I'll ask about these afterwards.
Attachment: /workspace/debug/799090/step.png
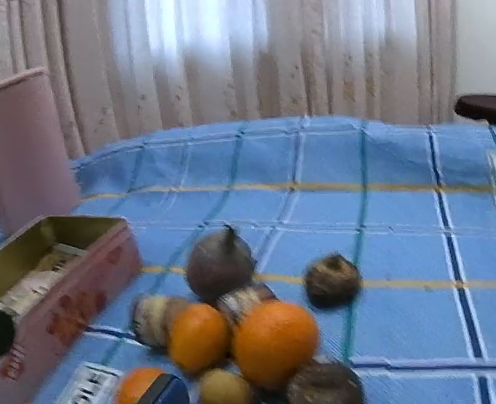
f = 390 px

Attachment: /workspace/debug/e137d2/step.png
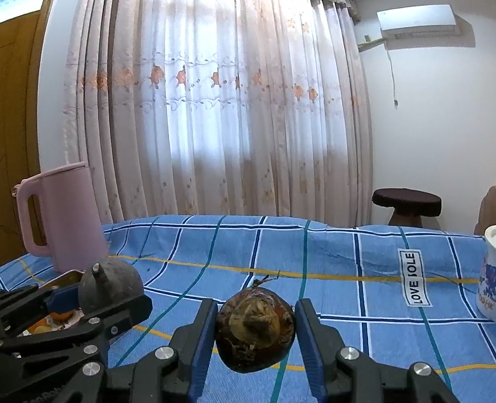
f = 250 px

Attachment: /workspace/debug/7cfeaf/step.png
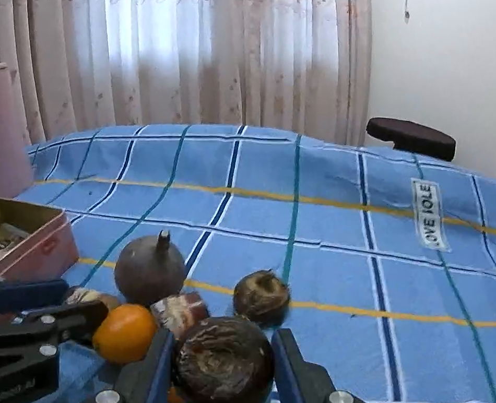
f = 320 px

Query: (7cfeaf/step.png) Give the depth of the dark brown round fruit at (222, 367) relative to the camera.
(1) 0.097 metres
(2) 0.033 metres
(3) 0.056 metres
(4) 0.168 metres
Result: 1
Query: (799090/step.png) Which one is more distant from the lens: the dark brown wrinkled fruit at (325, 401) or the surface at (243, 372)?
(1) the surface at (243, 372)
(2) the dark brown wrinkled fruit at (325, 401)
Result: 1
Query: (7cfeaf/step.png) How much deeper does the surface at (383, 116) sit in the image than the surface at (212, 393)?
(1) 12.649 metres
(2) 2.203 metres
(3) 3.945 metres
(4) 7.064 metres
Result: 2
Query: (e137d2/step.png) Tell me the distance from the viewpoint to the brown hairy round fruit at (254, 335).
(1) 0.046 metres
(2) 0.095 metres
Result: 2
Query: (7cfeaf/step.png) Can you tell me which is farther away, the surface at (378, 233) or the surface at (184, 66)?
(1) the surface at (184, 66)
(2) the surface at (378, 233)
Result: 1
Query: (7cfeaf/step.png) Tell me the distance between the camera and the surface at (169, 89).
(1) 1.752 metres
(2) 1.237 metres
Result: 2
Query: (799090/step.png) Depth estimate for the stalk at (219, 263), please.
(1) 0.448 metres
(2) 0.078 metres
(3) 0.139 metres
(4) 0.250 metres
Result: 4
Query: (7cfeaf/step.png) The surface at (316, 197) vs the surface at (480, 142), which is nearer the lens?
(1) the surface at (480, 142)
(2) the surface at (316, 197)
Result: 2
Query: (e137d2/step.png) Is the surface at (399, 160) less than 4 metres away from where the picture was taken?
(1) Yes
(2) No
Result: 1
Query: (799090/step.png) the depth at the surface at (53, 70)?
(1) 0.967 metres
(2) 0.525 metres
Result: 1
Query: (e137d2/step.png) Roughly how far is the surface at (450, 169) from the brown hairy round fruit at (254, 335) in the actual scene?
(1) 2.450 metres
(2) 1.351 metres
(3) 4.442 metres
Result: 1
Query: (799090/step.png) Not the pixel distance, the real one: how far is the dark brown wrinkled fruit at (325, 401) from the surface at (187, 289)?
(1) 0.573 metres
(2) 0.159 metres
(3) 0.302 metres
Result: 2
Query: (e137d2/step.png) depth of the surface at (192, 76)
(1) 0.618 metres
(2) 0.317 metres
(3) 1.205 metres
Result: 3
